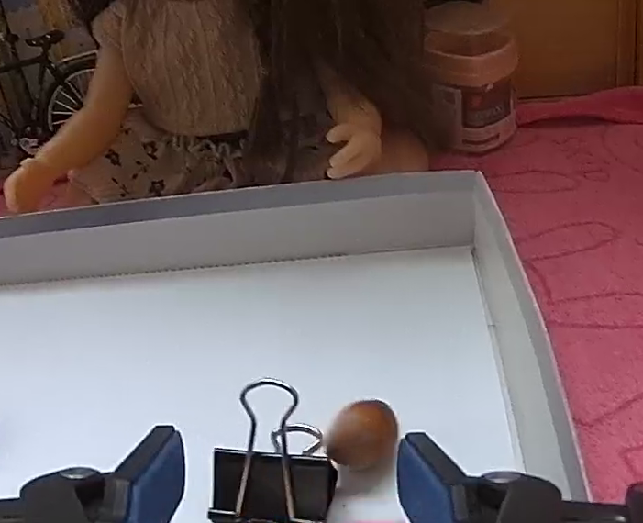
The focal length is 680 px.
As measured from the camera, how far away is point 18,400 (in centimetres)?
23.7

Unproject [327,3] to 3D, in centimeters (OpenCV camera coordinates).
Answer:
(0.3, -11.3, 28.5)

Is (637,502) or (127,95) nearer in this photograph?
(637,502)

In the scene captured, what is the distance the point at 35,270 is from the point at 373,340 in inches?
6.49

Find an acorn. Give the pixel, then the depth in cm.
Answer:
(362, 432), 18.9 cm

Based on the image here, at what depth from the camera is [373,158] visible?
280 mm

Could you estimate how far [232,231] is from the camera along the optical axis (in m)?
0.286

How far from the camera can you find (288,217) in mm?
282

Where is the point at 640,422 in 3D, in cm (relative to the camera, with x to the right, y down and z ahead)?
(10.2, 5.0, 19.7)

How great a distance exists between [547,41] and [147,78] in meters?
0.232

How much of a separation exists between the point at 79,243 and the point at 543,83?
0.282m

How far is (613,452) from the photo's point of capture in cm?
18.9

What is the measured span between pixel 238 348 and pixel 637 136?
0.265 m

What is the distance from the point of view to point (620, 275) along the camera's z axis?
26.0cm

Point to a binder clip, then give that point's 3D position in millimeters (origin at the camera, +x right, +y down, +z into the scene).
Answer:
[272,482], at (-13, 61, 182)

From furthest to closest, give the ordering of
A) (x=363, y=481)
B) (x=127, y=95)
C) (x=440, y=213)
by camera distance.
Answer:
(x=127, y=95) > (x=440, y=213) > (x=363, y=481)

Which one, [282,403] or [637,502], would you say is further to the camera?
[282,403]

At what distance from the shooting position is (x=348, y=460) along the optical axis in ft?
0.616

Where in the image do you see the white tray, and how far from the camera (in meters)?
(516, 326), 0.204 meters

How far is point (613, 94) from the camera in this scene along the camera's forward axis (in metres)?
0.381
